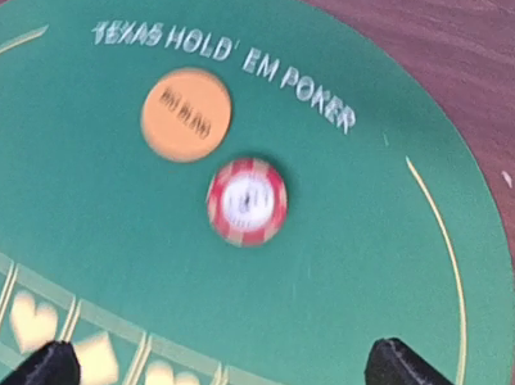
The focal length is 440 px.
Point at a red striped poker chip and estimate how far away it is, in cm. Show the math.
Position in the image: (248, 191)
Edge pixels: (247, 158), (247, 245)
Apparent span = 245 − 158 = 87 px
True span ≈ 4.6 cm
Distance = focal length × true span / apparent span = 440 × 4.6 / 87 = 23.3 cm
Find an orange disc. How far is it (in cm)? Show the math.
Position in the image: (188, 108)
Edge pixels: (186, 68), (186, 161)
Apparent span = 161 − 68 = 93 px
True span ≈ 5.3 cm
Distance = focal length × true span / apparent span = 440 × 5.3 / 93 = 25.1 cm
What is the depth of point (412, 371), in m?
0.074
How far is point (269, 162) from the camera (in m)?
0.234
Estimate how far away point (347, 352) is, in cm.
20.9
